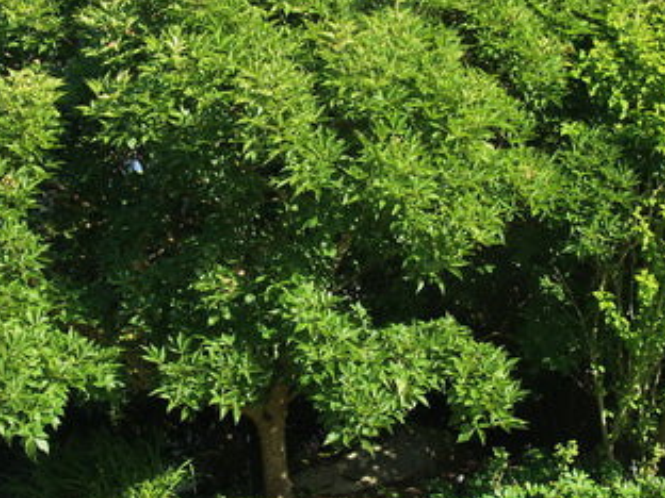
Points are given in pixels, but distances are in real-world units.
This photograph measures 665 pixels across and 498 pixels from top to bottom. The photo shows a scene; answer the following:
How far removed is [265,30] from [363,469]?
4.55 metres

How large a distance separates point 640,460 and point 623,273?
1503 millimetres

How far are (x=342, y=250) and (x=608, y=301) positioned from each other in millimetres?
1989

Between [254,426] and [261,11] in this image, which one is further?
[254,426]

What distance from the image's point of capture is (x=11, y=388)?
719 cm

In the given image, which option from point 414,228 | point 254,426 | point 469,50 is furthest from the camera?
point 254,426

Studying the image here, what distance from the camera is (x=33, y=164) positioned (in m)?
7.84

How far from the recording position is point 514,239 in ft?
29.6

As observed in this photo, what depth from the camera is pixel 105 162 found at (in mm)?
8719

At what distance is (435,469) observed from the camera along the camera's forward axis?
35.5 ft

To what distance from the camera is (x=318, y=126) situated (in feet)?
24.2

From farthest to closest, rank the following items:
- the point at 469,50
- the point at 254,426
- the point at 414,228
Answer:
the point at 254,426, the point at 469,50, the point at 414,228

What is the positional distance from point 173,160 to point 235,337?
1158 millimetres

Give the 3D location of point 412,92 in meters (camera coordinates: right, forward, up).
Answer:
(0.48, 7.43, 0.95)

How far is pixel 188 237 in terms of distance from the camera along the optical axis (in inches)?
327

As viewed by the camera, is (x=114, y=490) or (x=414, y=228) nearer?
(x=414, y=228)

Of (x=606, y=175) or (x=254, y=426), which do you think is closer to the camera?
(x=606, y=175)

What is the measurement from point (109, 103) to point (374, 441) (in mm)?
4587

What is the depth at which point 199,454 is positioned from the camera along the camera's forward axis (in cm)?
1095

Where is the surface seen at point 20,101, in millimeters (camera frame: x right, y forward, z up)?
(-1965, 7743, 933)

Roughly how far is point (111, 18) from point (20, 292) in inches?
71.9

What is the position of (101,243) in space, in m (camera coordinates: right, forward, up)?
(-1.58, 8.44, 0.04)

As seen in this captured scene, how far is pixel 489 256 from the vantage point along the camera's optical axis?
9540mm
